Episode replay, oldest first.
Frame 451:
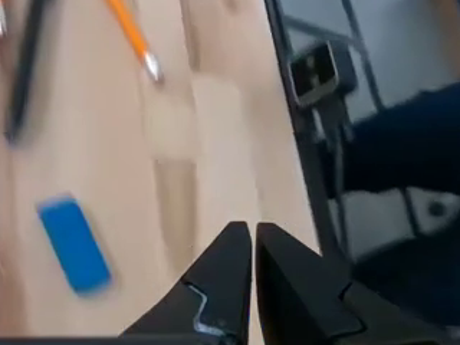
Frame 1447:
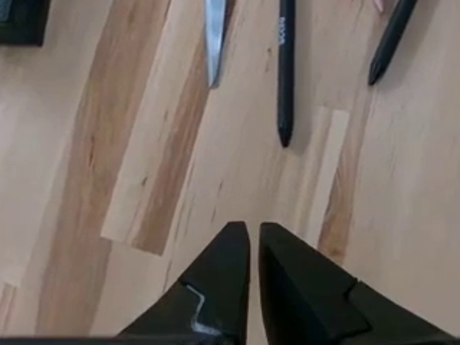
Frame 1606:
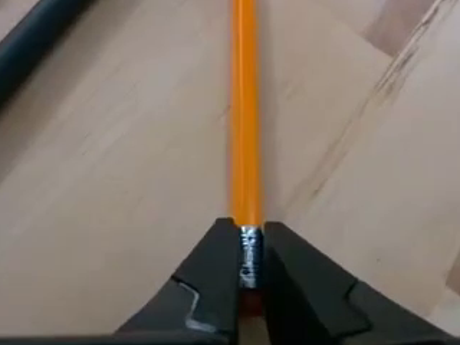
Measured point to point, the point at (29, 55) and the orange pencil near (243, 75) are 0.2 ft apart.
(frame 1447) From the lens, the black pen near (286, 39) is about 1.0 ft away.
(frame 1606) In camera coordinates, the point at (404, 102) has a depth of 0.5 ft.
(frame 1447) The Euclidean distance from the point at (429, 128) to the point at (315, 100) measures 0.2 ft.
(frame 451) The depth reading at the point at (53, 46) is 0.9 ft.
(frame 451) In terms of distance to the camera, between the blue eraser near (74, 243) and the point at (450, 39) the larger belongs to the point at (450, 39).
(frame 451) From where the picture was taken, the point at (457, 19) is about 10.2 ft away.
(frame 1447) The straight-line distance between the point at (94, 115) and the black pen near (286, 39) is 0.5 ft.
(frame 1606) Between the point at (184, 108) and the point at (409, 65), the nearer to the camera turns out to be the point at (184, 108).
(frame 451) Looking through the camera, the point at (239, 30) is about 1.3 ft away.
